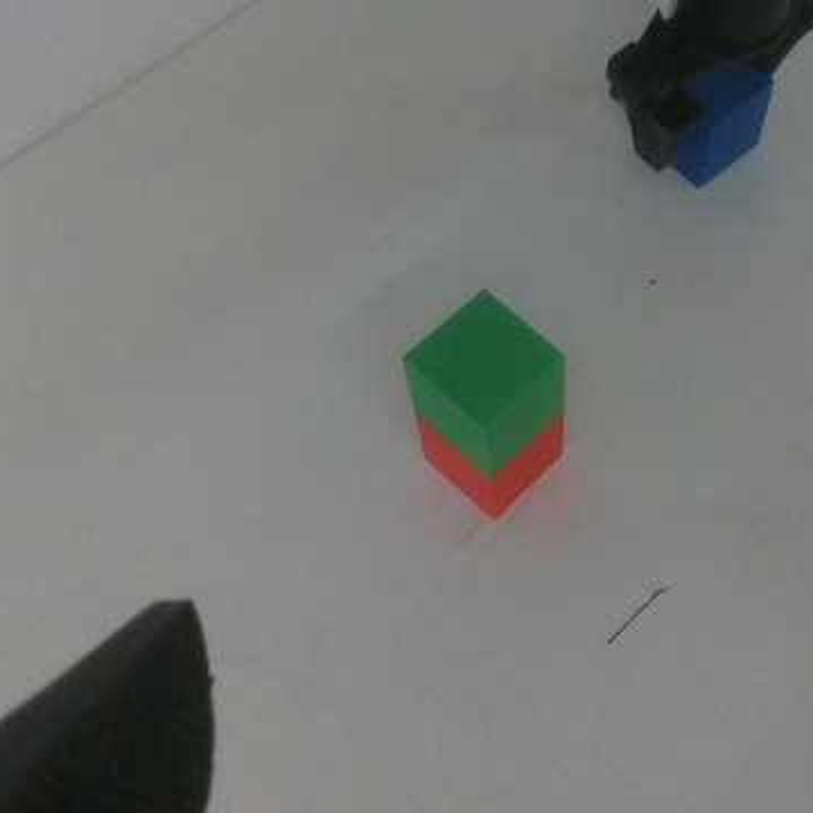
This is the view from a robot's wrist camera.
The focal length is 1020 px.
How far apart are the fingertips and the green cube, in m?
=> 0.311 m
